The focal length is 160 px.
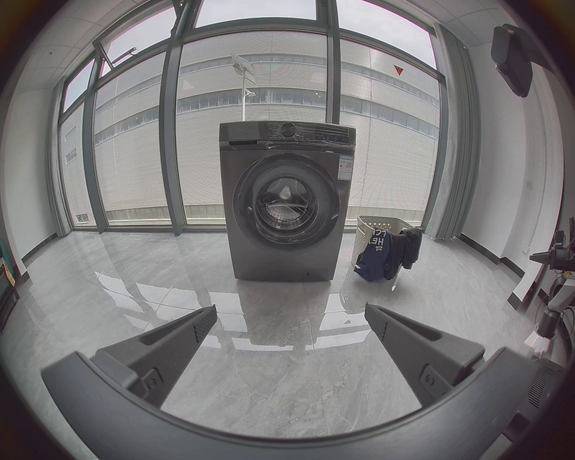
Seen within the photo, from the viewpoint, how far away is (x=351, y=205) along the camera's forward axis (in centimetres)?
156.5

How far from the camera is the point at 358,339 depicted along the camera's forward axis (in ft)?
1.867

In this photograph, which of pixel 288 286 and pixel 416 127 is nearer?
pixel 288 286

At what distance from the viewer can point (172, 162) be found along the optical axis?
120.6 cm

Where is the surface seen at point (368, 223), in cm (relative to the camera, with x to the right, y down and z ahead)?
(57.8, -4.3, 103.8)

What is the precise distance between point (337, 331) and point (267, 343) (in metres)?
0.315

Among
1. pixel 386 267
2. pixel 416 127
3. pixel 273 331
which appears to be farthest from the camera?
pixel 416 127

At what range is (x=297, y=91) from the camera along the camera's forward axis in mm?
1066

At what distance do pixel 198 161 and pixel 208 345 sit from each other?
146.6 centimetres

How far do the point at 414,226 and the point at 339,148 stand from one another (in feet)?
6.189

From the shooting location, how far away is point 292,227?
0.764 meters

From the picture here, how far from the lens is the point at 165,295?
72.6cm

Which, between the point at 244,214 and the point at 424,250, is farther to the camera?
the point at 424,250

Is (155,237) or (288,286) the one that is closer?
(288,286)

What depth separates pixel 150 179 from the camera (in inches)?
51.00

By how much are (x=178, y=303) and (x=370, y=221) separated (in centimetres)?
130.9

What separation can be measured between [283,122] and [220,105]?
1.027 m

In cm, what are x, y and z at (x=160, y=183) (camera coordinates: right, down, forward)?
(-133.5, -48.7, 132.6)

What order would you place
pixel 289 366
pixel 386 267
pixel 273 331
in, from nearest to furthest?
pixel 289 366
pixel 273 331
pixel 386 267

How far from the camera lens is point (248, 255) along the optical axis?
81.8cm

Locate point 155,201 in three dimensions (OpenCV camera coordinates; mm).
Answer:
(-1468, -311, 1403)

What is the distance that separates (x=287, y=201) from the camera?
711 mm

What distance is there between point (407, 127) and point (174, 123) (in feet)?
7.766
